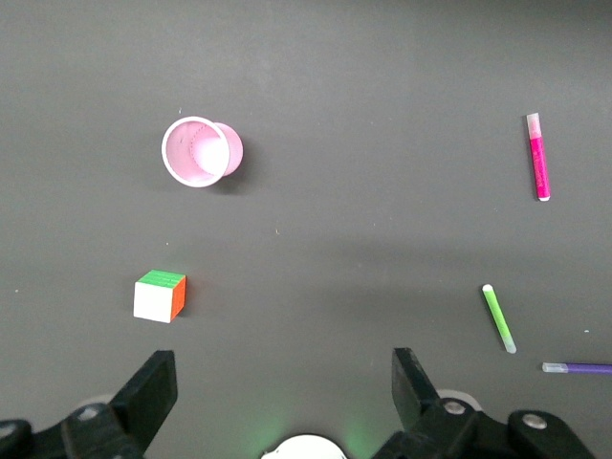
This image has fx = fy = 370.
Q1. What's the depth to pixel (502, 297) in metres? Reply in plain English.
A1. Pixel (502, 297) is at a depth of 0.612 metres.

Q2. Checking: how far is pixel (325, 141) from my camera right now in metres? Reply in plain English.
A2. In this image, the depth of pixel (325, 141) is roughly 0.566 metres.

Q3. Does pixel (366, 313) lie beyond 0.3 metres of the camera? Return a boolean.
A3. true

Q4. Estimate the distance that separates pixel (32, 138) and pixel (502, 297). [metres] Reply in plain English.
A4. The distance of pixel (32, 138) from pixel (502, 297) is about 0.811 metres.

